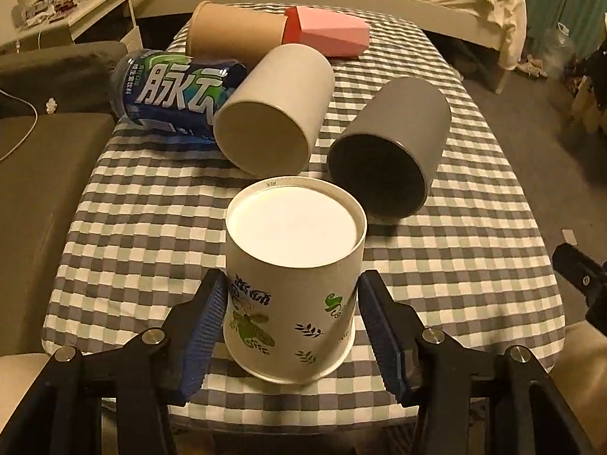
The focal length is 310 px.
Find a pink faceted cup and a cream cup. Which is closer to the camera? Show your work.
Pink faceted cup: at (329, 32), depth ≈ 31.3 cm
Cream cup: at (275, 110), depth ≈ 18.5 cm
Compare the depths: 18.5 < 31.3
Closer: cream cup
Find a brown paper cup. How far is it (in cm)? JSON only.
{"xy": [230, 29], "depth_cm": 25.1}
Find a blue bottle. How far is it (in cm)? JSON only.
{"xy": [169, 95], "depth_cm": 21.3}
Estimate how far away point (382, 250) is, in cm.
20.3
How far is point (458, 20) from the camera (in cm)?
107.2
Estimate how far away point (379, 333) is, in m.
0.087
